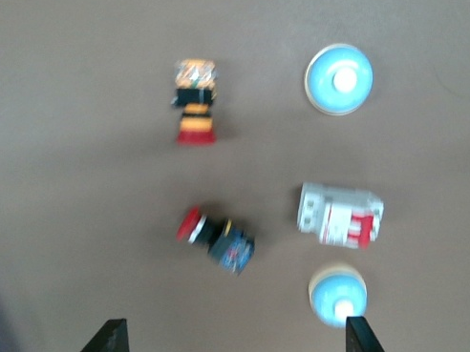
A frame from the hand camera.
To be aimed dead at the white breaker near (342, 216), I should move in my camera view up.
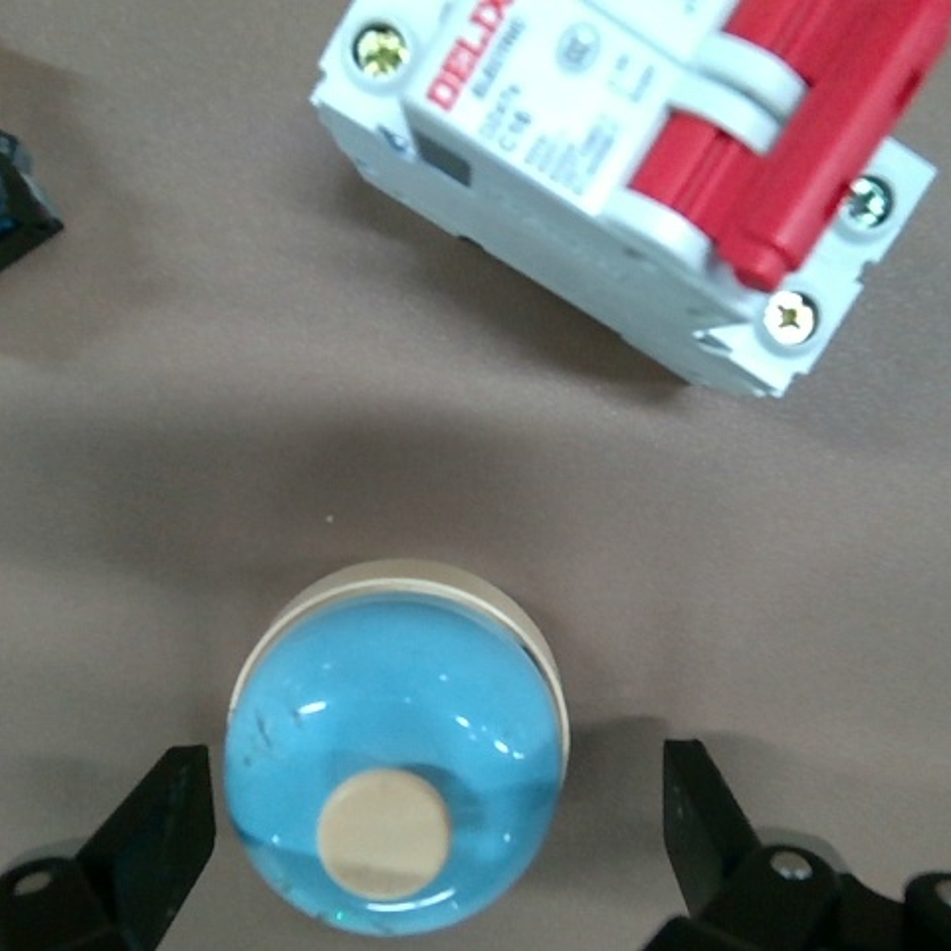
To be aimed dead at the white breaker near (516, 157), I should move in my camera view up.
